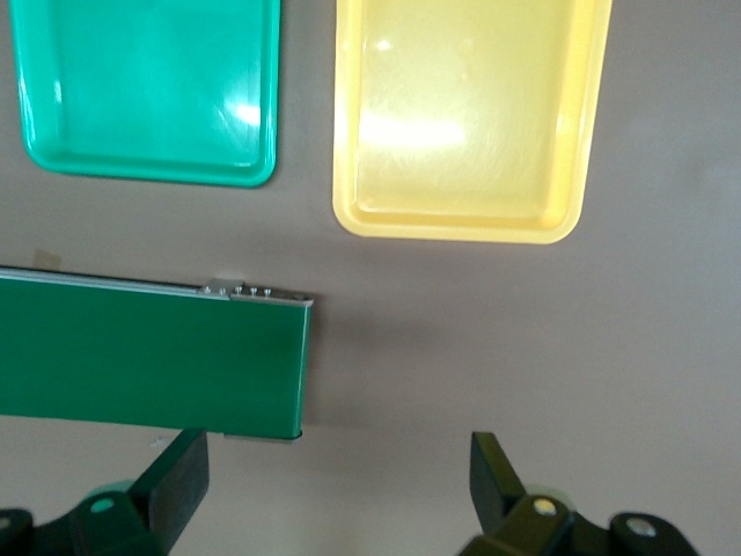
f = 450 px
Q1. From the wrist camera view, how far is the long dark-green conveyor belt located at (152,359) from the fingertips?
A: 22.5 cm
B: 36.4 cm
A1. B

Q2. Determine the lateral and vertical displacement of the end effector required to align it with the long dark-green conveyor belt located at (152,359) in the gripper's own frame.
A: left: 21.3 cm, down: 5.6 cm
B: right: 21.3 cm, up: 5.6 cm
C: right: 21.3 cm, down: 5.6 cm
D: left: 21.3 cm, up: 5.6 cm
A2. A

